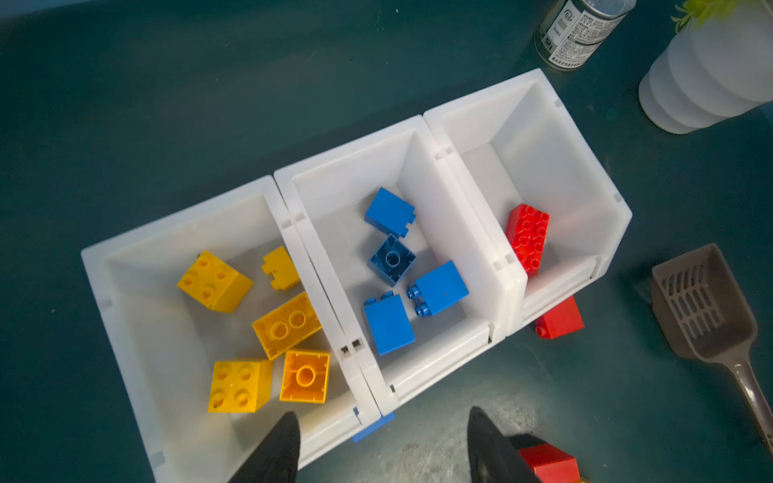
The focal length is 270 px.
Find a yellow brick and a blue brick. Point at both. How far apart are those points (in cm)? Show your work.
Yellow brick: pixel (210, 280), depth ≈ 20.2 cm
Blue brick: pixel (390, 215), depth ≈ 25.5 cm
Offset in the image plane ≈ 14.6 cm
Depth offset = 25.5 - 20.2 = 5.3 cm
Total distance = sqrt(offset in the image plane^2 + depth offset^2) = sqrt(14.6^2 + 5.3^2) = 15.5 cm
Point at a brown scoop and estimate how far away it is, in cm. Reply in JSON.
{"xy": [685, 300], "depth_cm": 29.2}
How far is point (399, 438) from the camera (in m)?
0.23
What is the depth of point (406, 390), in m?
0.20
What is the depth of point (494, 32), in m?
0.34
